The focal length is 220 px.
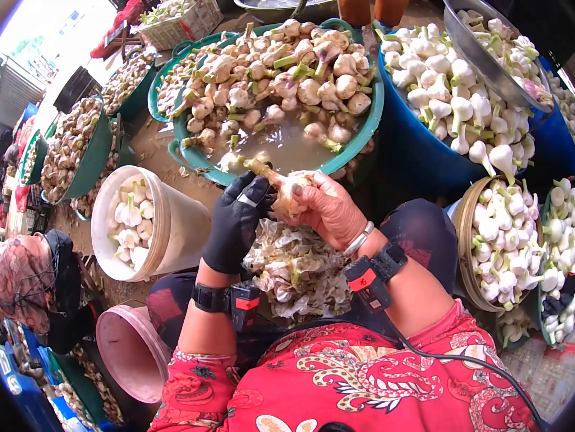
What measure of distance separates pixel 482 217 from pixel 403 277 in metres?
0.258

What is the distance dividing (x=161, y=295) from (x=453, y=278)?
1.598ft

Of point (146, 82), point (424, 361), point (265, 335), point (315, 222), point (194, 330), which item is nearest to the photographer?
point (424, 361)

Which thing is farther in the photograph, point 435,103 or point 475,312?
point 475,312

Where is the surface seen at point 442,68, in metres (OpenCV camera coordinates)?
(0.362, -0.341, 0.333)

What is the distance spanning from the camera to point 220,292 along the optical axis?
27.5 cm

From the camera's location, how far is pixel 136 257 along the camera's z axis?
1.626 feet

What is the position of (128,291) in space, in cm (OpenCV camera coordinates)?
(-79.4, 38.1, 84.4)

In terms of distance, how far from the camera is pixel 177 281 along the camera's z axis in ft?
1.234

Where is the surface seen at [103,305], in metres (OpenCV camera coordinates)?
(-1.060, 0.527, 0.858)

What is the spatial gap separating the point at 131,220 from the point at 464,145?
0.848 meters

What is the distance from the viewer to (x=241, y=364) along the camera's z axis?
31.9 cm

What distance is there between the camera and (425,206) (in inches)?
11.66

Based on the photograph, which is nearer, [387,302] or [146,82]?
[387,302]

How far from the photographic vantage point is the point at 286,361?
0.233m

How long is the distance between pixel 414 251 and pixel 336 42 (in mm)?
479

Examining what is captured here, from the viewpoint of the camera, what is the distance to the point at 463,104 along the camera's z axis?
12.23 inches

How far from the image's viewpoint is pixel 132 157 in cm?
91.6

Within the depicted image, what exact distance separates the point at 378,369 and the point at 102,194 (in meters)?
0.773

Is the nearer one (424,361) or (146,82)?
(424,361)

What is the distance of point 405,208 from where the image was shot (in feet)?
1.043

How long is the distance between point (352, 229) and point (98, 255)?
27.22 inches

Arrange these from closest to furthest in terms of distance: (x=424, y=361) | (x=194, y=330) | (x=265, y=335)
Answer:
(x=424, y=361), (x=194, y=330), (x=265, y=335)
